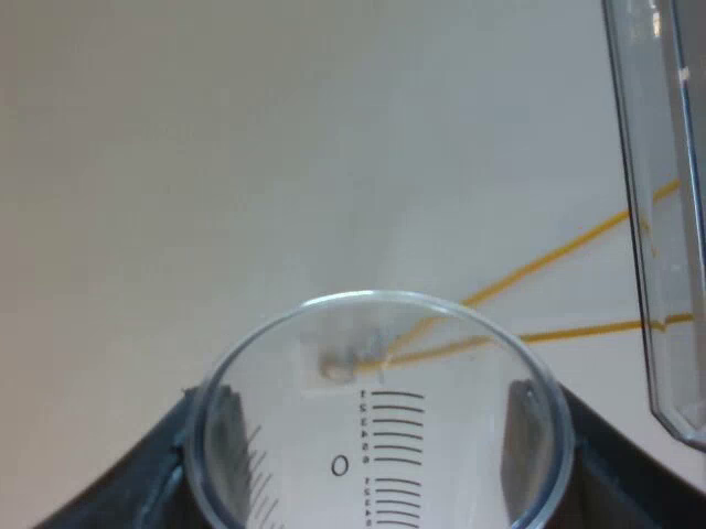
Does the spot at (2,450) lie beyond 100cm of the camera? Answer yes or no.
Answer:
No
What depth would a depth sensor at the camera report for the spot at (273,362)? I need it in cm.
Answer:
11.5
Could you check which is nearer to the camera, the spot at (137,165) or the spot at (423,387)?
Answer:
spot at (423,387)
What depth does the camera see the spot at (143,218) at? I need it in cm.
Answer:
73.4
Judging from the image, how far is the spot at (483,128) from the spot at (273,362)? I need it in cm.
Answer:
73.9
The spot at (483,128) — depth? I need it in cm.
Answer:
80.8
Where along the depth axis is the spot at (241,244), counting from the camera? I need it in cm.
Answer:
75.7
